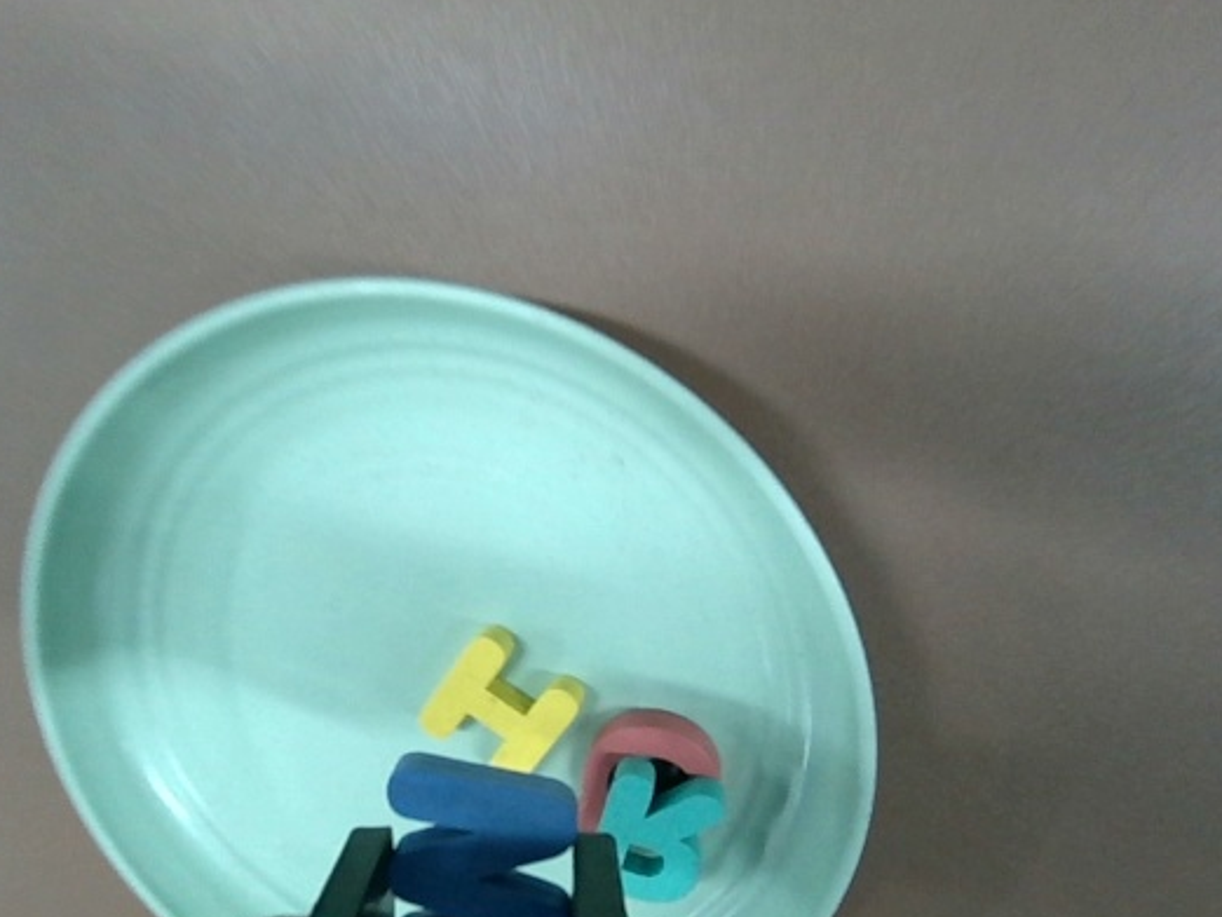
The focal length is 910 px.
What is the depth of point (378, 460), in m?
0.208
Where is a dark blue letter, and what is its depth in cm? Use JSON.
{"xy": [479, 859], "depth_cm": 14.9}
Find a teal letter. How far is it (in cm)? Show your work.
Position in the image: (664, 833)
Edges: (603, 817), (700, 847)
Span in the image = √((700 − 603)² + (847 − 817)²) = 102 px
Physical span ≈ 2.3 cm
Distance = focal length × physical span ÷ span in the image = 910 × 2.3 ÷ 102 = 20.5 cm
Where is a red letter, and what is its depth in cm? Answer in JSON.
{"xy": [646, 744], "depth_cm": 20.8}
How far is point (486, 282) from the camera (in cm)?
19.3
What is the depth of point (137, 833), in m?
0.242
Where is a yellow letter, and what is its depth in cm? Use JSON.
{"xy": [503, 700], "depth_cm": 21.2}
